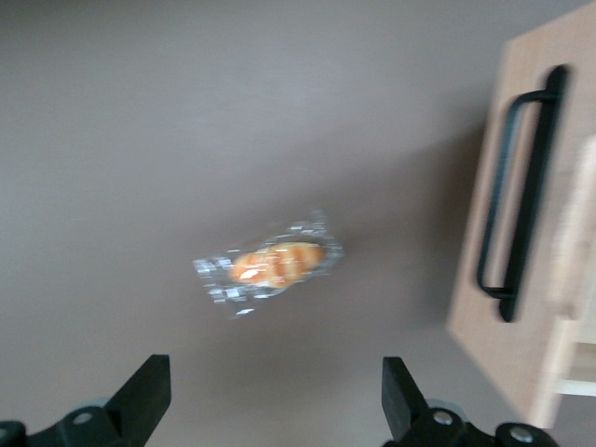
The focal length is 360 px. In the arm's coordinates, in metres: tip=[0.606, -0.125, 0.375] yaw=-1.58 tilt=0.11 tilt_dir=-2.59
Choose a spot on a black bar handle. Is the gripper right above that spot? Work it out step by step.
Black bar handle: at (549, 97)
Spot straight below the gripper: (276, 200)
Error right in the picture: about 0.228 m
Error up in the picture: about 0.120 m
Picture right, in the arm's axes = (cos(yaw), sin(yaw)) = (cos(-1.58), sin(-1.58)) = (-0.009, -1.000)
Picture up, in the arm's axes = (-sin(yaw), cos(yaw)) = (1.000, -0.009)
Move = error right * picture right + error up * picture up = 0.228 * (-0.009, -1.000) + 0.120 * (1.000, -0.009) = (0.118, -0.229) m
New position = tip + move = (0.606, -0.125) + (0.118, -0.229) = (0.724, -0.354) m
Distance to move = sqrt(0.118^2 + (-0.229)^2) = 0.258 m
Lined up (within 0.02 m)? 0.258 >= 0.02, so no
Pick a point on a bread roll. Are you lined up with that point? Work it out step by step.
Bread roll: at (277, 265)
Spot straight below the gripper: (276, 200)
Error right in the picture: about 0.001 m
Error up in the picture: about -0.087 m
Picture right, in the arm's axes = (cos(yaw), sin(yaw)) = (cos(-1.58), sin(-1.58)) = (-0.009, -1.000)
Picture up, in the arm's axes = (-sin(yaw), cos(yaw)) = (1.000, -0.009)
Move = error right * picture right + error up * picture up = 0.001 * (-0.009, -1.000) + (-0.087) * (1.000, -0.009) = (-0.087, 0.000) m
New position = tip + move = (0.606, -0.125) + (-0.087, 0.000) = (0.519, -0.125) m
Distance to move = sqrt((-0.087)^2 + 0.000^2) = 0.087 m
Lined up (within 0.02 m)? 0.087 >= 0.02, so no
